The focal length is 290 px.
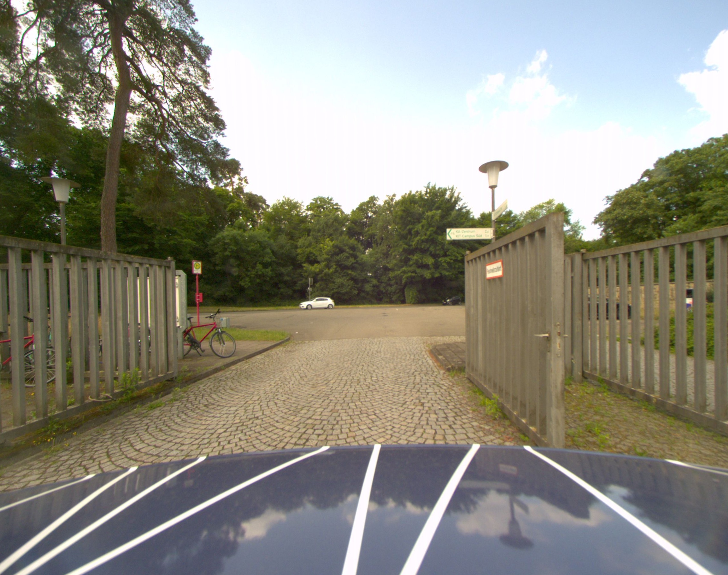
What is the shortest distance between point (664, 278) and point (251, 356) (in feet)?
29.1

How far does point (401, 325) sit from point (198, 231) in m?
32.9

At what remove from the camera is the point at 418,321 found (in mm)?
17824

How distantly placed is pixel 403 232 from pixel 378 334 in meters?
36.6

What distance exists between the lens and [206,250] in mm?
40741

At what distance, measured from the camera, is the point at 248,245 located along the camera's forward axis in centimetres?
3957

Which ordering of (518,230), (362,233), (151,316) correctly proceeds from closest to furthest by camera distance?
(151,316) < (518,230) < (362,233)

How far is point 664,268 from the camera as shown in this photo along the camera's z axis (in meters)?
3.31

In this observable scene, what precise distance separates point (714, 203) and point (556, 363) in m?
37.6

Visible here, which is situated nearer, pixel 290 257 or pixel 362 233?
pixel 290 257

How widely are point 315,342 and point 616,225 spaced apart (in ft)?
149

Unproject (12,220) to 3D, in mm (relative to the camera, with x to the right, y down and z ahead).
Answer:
(-32931, -6224, 29351)

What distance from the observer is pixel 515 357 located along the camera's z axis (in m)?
3.06

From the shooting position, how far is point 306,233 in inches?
1973

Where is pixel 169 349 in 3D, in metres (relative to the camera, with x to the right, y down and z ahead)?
(-3.47, 1.11, 5.35)

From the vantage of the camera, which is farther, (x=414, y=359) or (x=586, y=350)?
(x=414, y=359)

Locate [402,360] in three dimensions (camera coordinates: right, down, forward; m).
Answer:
(1.03, 1.90, 7.54)

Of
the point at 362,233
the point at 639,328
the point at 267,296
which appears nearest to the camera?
the point at 639,328

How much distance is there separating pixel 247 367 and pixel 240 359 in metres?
0.76

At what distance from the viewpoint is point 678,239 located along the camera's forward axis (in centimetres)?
2602

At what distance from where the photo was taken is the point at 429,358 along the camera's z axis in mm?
7517

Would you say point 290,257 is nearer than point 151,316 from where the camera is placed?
No

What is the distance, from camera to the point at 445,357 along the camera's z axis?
22.9ft
